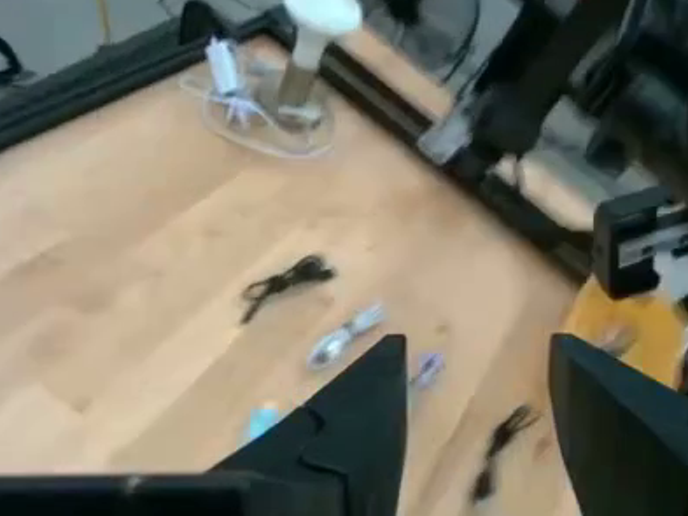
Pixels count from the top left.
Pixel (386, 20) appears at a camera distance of 1937 mm.
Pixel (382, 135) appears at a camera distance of 820 mm.
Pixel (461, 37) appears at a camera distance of 1909 mm.
